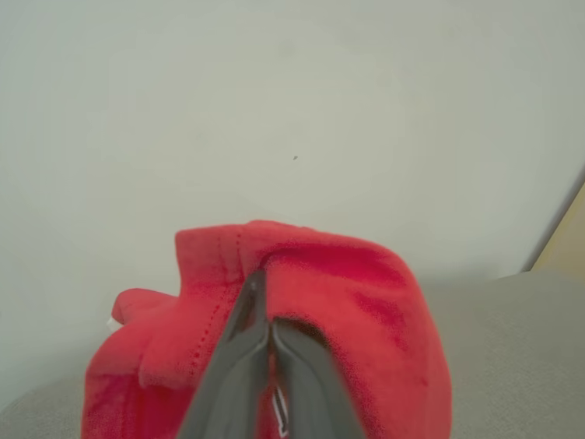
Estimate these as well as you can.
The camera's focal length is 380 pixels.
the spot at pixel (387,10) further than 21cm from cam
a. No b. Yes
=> b.
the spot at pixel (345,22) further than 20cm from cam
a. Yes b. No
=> a.
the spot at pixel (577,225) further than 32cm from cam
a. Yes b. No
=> a.
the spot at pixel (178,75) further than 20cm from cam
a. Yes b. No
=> a.
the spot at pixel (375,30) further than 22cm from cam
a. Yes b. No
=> a.
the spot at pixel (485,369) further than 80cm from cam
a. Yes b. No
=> b.
